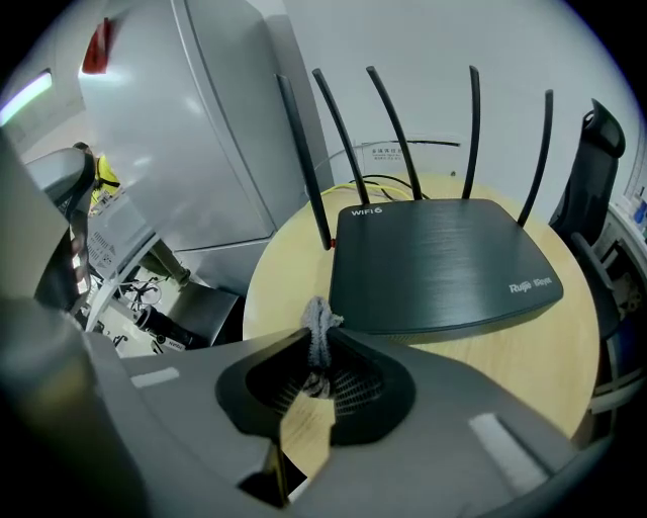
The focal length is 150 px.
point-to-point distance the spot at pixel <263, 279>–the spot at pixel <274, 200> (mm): 242
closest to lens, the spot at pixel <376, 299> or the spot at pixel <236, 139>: spot at pixel <376, 299>
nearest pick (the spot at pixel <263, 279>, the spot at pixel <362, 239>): spot at pixel <362, 239>
